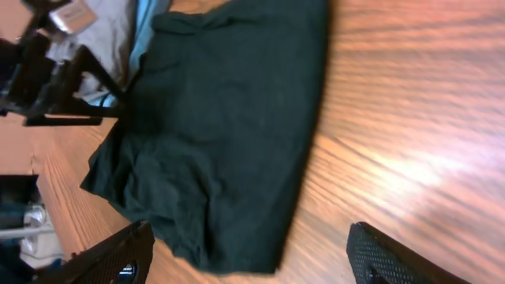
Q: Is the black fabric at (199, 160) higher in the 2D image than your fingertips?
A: Yes
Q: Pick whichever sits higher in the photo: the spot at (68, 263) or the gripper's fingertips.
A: The gripper's fingertips
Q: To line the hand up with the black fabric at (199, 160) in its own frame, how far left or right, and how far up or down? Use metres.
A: Left 0.058 metres, then down 0.066 metres
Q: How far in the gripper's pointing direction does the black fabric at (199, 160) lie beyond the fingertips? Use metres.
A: 0.177 metres
